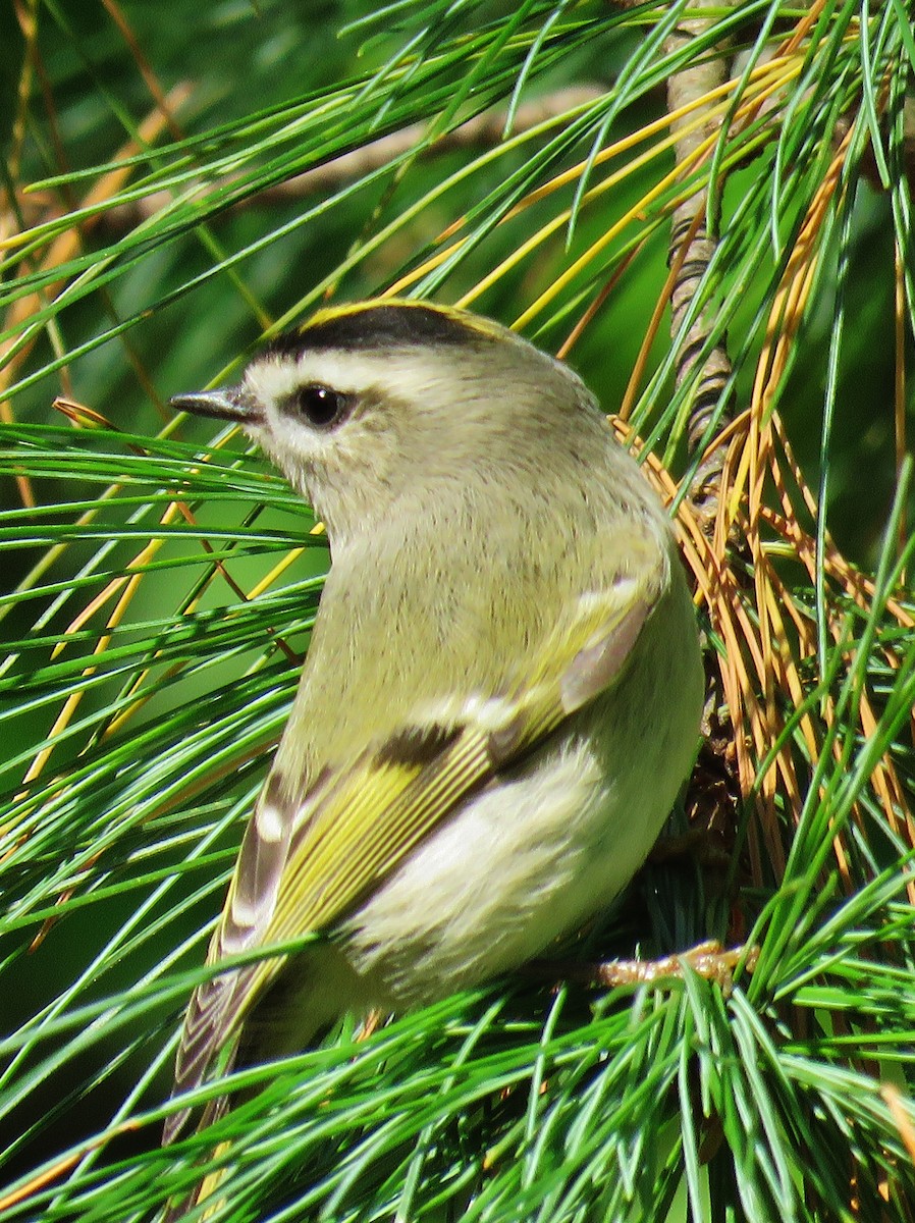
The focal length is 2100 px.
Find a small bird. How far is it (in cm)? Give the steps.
Pixel: (445, 679)
Opposite edges: (390, 1009), (500, 330)
Size in the image = √((500 − 390)² + (1009 − 330)²) = 688 px
Physical size ≈ 5.2 cm
Depth = focal length × physical size ÷ size in the image = 2100 × 5.2 ÷ 688 = 15.9 cm
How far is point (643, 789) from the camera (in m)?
0.151
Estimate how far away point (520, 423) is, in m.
0.176
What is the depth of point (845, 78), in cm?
14.7
